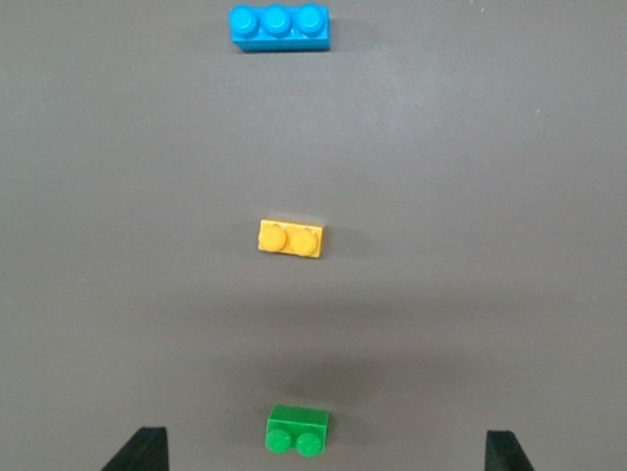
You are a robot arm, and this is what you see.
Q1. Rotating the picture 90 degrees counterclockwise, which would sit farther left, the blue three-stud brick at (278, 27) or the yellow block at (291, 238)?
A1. the blue three-stud brick

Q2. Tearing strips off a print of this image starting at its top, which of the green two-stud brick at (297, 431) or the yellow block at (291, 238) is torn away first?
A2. the yellow block

